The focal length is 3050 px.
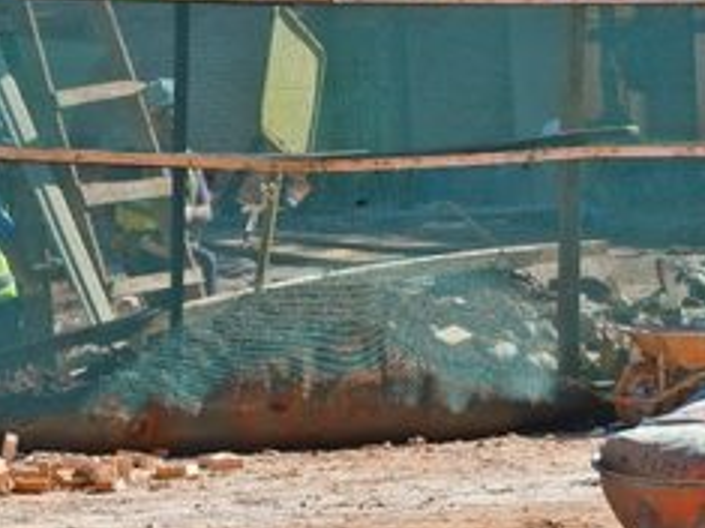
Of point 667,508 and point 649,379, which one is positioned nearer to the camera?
point 667,508

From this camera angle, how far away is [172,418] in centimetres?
1302

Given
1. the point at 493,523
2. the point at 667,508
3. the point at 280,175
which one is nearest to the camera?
the point at 667,508

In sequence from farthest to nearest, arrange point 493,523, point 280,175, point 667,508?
point 280,175, point 493,523, point 667,508

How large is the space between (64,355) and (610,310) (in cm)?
248

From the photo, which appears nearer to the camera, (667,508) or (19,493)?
(667,508)

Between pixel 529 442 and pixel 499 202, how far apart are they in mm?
1062

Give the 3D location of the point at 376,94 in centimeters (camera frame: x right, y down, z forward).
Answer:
(10, -74, 1325)

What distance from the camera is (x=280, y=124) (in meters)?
13.1

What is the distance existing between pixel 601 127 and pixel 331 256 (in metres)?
1.40

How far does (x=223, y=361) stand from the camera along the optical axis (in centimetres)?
1304

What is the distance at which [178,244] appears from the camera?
12.9 meters

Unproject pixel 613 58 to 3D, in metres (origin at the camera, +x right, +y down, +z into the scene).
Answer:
(1.17, -0.92, 13.67)

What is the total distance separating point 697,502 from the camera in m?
7.68

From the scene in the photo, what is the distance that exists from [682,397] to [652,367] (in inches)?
11.1

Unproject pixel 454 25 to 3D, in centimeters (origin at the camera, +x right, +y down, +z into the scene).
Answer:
(45, -105, 1337)

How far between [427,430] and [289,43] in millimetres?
1815

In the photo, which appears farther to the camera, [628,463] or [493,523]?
[493,523]

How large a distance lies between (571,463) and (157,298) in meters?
1.88

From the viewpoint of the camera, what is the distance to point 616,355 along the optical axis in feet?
44.7

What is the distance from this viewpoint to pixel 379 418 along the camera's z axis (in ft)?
43.6

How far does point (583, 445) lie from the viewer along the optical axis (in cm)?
1326

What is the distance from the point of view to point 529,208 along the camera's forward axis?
13423mm
